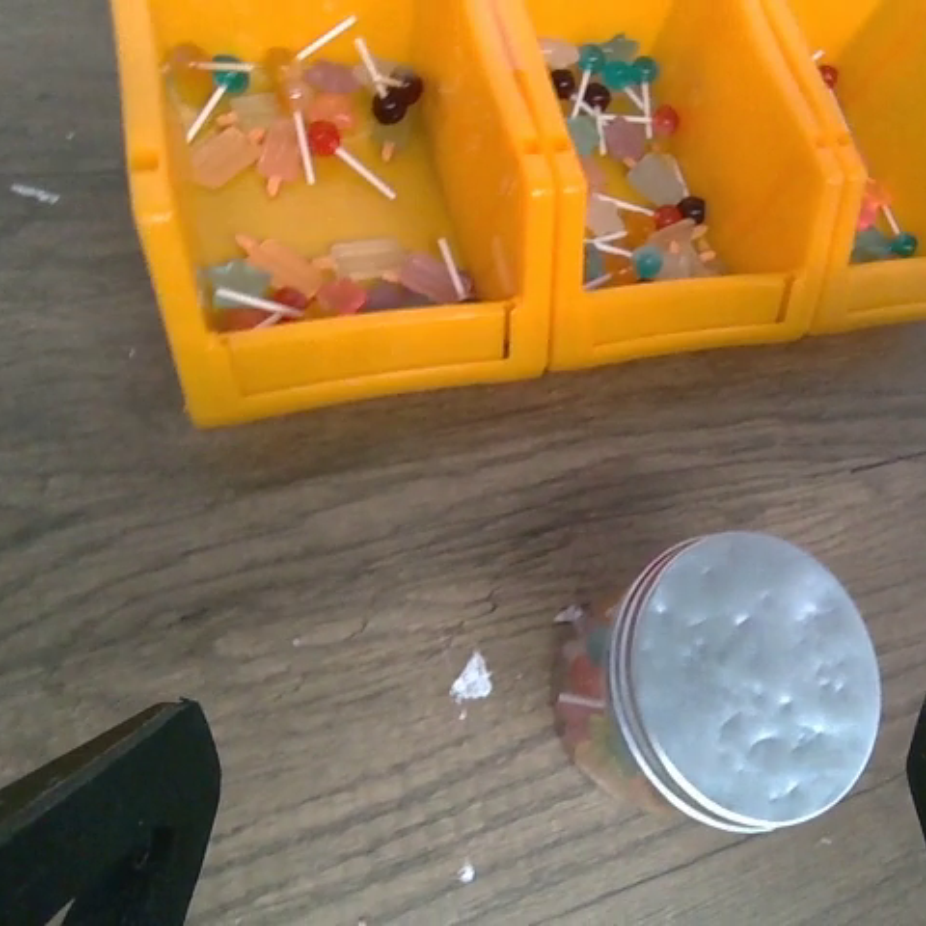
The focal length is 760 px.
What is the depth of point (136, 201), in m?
0.200
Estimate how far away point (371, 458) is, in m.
0.276
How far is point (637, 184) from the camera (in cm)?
35.3
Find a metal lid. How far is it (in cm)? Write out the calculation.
Location: (741, 666)
Opposite edges: (678, 549), (811, 816)
Apparent size = sqrt((811 - 678)^2 + (816 - 549)^2) = 298 px
Physical size ≈ 8.2 cm
Depth = focal length * physical size / apparent size = 760 * 8.2 / 298 = 20.9 cm
